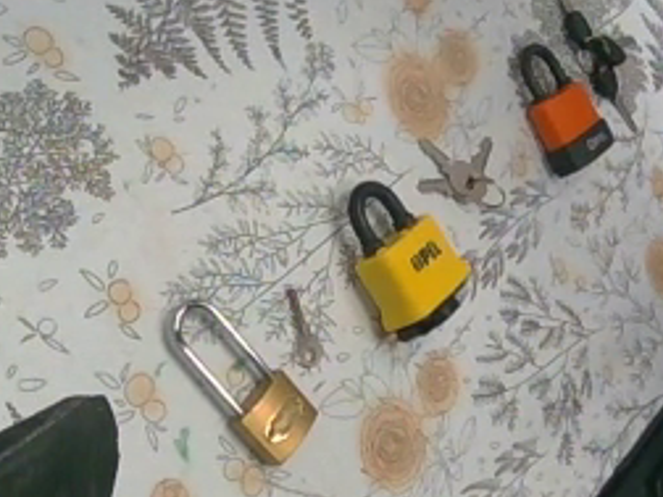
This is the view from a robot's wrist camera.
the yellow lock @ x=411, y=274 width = 4.5 centimeters
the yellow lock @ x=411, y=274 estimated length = 7.1 centimeters
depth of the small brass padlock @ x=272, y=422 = 40.8 centimeters
